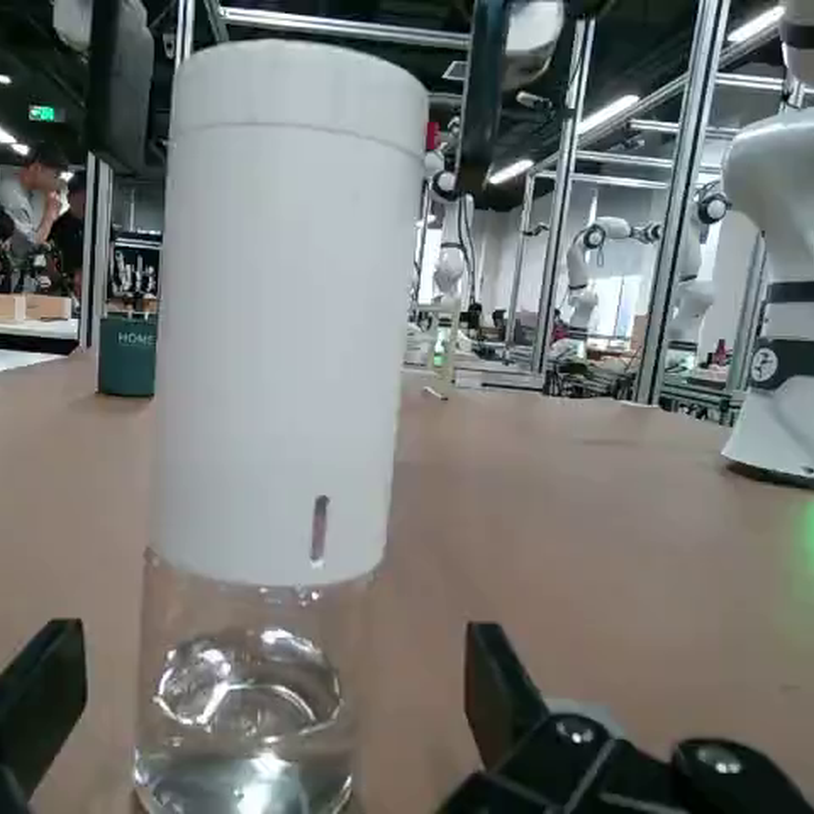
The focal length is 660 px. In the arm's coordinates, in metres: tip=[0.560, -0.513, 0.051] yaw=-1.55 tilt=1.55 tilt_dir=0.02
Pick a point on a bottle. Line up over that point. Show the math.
Bottle: pixel (299, 136)
Where the gripper would land: below the image
Gap right in the image ~ -0.002 m
Gap up in the image ~ -0.016 m, after correcting for the viewing angle (in raw pixels, the point is above the landing spot)
Image right, in the arm's axes = (cos(yaw), sin(yaw)) = (cos(-1.55), sin(-1.55)) = (0.021, -1.000)
Image up, in the arm's axes = (-sin(yaw), cos(yaw)) = (1.000, 0.021)
Move = gap right * image right + gap up * image up = -0.002 * (0.021, -1.000) + (-0.016) * (1.000, 0.021) = (-0.016, 0.002) m
New position = tip + move = (0.560, -0.513) + (-0.016, 0.002) = (0.544, -0.511) m
Distance to move = sqrt((-0.016)**2 + 0.002**2) = 0.016 m
Already lined up (within 0.02 m)? 0.016 < 0.02, so yes
